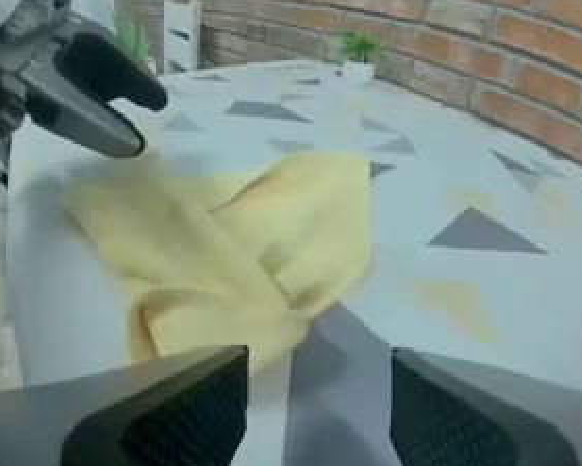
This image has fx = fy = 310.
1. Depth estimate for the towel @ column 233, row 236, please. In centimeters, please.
Approximately 21.3cm
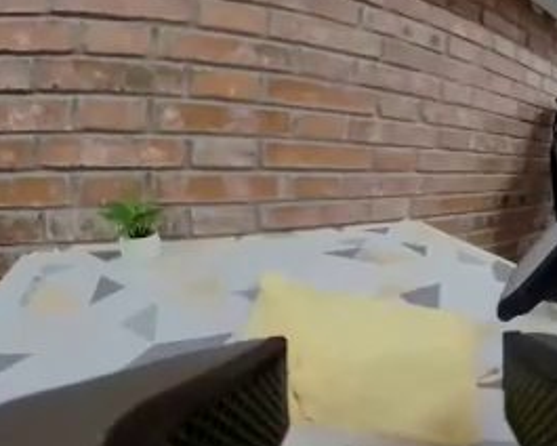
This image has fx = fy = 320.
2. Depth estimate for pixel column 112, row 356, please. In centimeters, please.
Approximately 30.6cm
